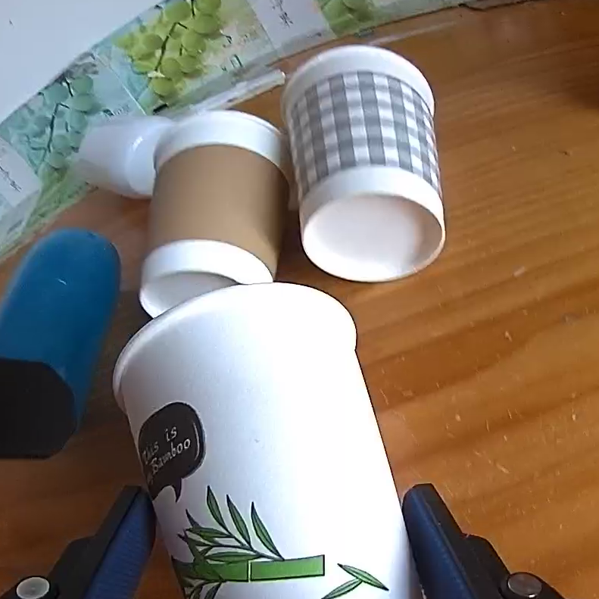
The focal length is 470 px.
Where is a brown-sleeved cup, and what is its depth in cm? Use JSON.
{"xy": [219, 197], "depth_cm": 17.1}
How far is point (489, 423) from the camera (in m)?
0.138
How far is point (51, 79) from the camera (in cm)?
37.4
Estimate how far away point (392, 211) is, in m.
0.148
